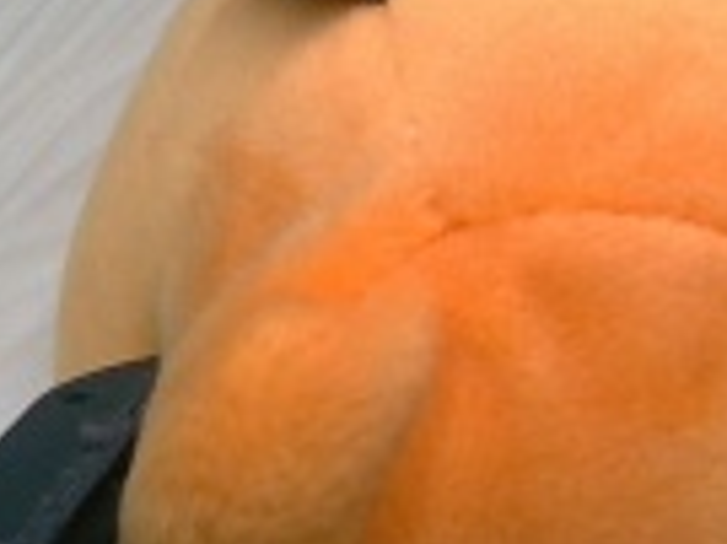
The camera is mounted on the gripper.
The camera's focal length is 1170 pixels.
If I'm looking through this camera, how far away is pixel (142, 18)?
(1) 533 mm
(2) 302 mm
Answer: (2) 302 mm
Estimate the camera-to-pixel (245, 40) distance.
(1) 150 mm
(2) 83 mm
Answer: (2) 83 mm
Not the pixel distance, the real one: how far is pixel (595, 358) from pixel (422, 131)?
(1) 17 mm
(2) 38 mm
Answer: (1) 17 mm
